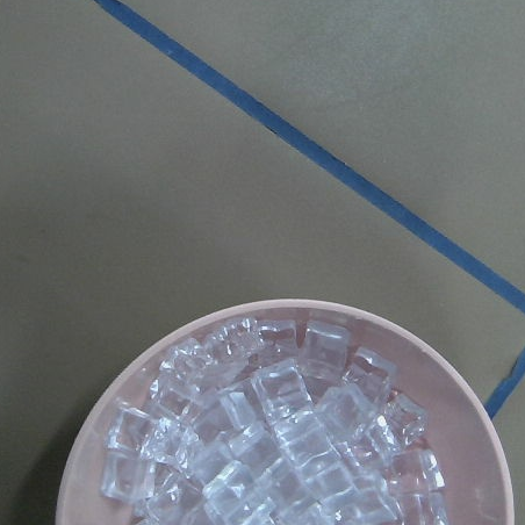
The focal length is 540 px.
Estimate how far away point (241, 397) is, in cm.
28.1
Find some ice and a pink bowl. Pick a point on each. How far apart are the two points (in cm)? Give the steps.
Ice: at (128, 481), depth: about 27.7 cm
Pink bowl: at (461, 434), depth: about 26.1 cm
Difference across the image: about 16.7 cm
Depth difference = 27.7 - 26.1 = 1.6 cm
Total distance = sqrt(difference across the image^2 + depth difference^2) = sqrt(16.7^2 + 1.6^2) = 16.8 cm
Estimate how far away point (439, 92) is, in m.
0.33
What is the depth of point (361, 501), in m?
0.28
